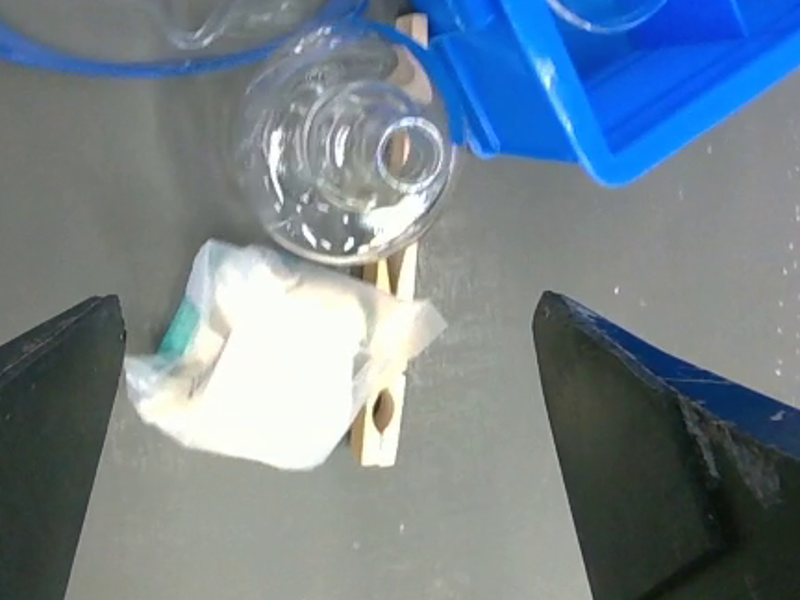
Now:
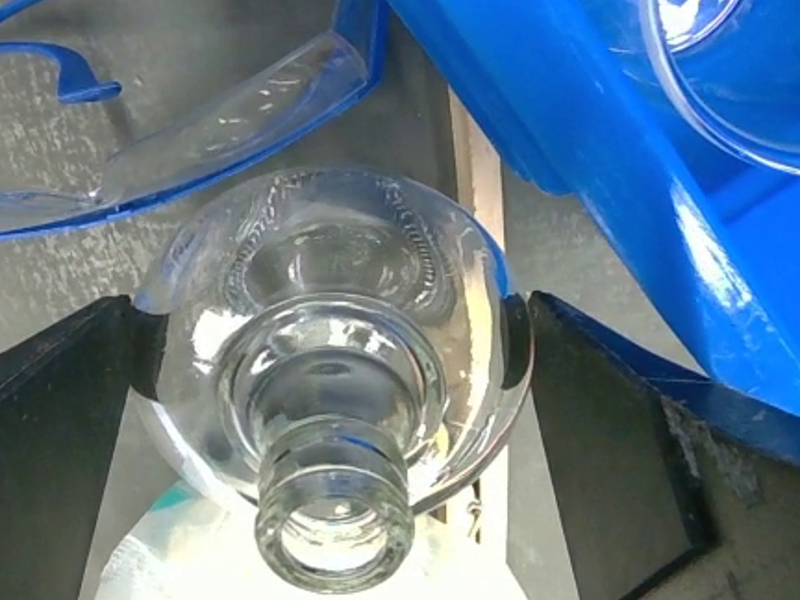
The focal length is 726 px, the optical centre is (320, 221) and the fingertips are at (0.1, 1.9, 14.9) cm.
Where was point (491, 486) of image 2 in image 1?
[406, 267]
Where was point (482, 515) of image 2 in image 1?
[398, 283]
